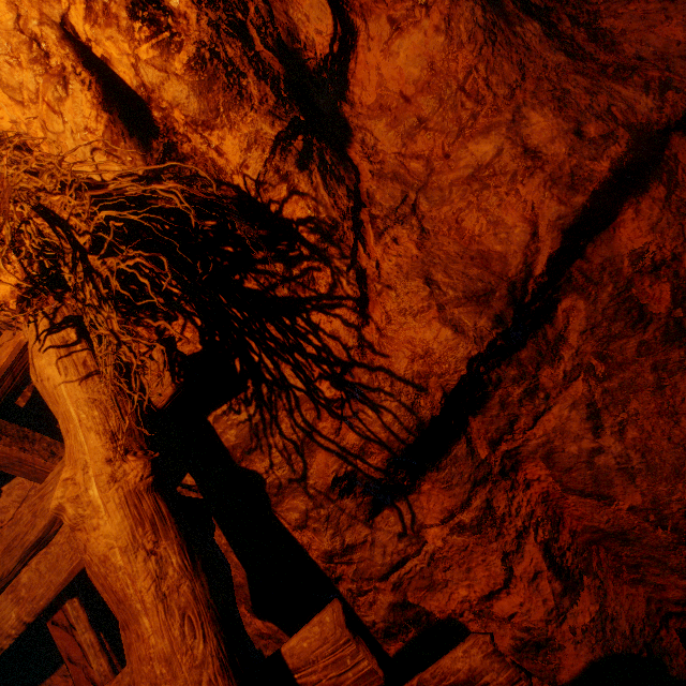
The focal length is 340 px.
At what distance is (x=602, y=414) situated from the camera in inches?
49.7

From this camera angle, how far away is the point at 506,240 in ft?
4.59

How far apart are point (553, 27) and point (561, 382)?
1.51m

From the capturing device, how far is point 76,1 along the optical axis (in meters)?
1.18

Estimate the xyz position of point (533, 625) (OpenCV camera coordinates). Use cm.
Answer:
(74, 110, 133)

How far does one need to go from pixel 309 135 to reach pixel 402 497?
1.59m

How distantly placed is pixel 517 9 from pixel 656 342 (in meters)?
1.48

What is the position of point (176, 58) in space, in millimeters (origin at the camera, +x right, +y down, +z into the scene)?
(-617, -1054, 1271)

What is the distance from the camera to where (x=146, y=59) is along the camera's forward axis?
1.27m

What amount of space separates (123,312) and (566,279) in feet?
6.71

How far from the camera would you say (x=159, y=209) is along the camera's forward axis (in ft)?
4.72

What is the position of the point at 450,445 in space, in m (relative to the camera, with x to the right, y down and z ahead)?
(0.44, 0.42, 1.39)

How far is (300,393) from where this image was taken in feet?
5.55

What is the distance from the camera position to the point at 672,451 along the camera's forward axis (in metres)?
1.22

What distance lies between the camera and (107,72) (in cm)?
135

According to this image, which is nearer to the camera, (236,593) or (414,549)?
(414,549)

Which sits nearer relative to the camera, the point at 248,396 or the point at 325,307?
the point at 325,307

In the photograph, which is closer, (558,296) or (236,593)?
(558,296)

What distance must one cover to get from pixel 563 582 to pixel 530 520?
25cm

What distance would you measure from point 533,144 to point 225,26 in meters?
1.28

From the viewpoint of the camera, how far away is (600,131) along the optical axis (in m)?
1.30
